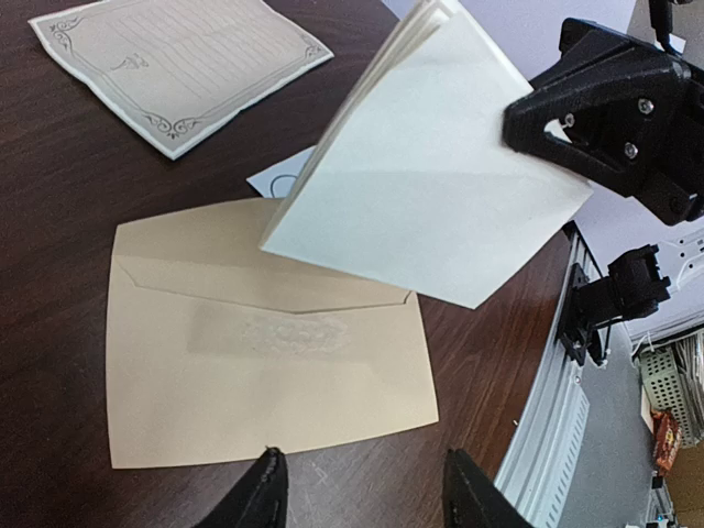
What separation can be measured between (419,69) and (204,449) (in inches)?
7.43

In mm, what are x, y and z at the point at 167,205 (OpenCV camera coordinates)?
(-118, -42, 201)

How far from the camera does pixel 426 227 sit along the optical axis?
0.136 m

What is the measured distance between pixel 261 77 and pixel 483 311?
0.986 feet

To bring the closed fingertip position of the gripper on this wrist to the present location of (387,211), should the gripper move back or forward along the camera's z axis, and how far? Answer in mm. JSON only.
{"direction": "forward", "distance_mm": 31}

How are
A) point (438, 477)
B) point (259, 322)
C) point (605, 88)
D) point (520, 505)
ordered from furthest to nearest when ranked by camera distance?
1. point (520, 505)
2. point (438, 477)
3. point (259, 322)
4. point (605, 88)

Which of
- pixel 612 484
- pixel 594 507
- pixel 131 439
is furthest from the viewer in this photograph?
pixel 612 484

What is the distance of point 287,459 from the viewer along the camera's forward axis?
7.39 inches

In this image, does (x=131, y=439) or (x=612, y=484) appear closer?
(x=131, y=439)

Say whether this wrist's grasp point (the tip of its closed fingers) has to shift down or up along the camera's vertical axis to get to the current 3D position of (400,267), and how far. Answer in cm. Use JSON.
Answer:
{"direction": "up", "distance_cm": 5.6}

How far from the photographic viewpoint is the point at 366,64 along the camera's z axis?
1.338 ft

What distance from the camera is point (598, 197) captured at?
58.6 centimetres

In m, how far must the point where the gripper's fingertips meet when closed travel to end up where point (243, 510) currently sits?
0.041

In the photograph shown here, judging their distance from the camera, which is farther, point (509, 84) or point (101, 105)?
point (101, 105)

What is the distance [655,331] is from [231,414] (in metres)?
0.813

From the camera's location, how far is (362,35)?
44.0cm

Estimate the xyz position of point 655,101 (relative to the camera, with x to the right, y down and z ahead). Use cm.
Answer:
(11.3, -6.7, 10.1)

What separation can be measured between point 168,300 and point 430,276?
13.7cm

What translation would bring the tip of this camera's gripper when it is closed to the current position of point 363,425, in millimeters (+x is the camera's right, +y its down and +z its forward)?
(0, 42, 130)

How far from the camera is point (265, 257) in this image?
229 mm

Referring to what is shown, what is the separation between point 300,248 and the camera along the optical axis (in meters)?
0.126

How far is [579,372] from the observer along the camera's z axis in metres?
0.429

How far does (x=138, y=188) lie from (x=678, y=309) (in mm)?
873

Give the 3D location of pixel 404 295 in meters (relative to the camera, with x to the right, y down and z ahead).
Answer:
(0.033, 0.016, 0.287)

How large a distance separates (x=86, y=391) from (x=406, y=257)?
16.3cm

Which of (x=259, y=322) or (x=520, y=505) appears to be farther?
(x=520, y=505)

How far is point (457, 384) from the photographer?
0.287 metres
